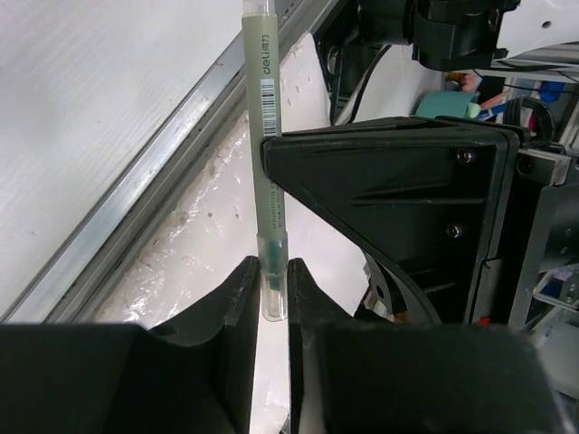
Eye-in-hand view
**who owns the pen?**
can't tell from the photo

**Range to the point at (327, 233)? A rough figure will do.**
53 centimeters

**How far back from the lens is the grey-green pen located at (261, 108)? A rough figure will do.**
12 centimeters

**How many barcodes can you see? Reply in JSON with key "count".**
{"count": 1}

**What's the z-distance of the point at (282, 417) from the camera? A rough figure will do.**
61 centimeters

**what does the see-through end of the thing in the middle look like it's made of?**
clear plastic

